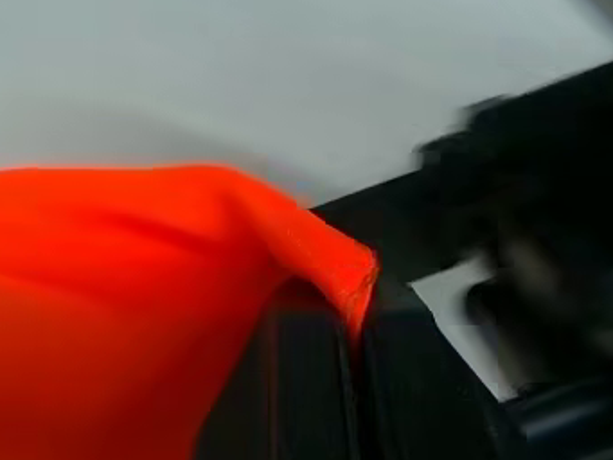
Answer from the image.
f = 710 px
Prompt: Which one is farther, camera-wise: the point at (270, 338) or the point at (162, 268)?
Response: point at (162, 268)

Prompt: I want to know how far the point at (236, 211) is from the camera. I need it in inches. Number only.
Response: 3.9

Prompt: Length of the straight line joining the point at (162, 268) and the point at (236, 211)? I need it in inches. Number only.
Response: 0.6

